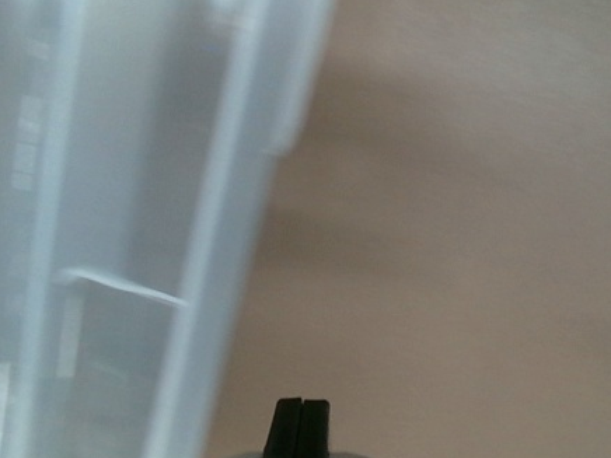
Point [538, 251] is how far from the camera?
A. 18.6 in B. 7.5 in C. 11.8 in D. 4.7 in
C
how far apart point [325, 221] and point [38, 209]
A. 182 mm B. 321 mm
A
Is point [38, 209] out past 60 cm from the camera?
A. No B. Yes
A
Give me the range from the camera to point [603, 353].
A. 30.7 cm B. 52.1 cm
A
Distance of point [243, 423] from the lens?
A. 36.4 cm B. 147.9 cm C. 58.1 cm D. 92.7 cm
A
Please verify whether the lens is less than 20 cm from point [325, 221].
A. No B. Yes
A
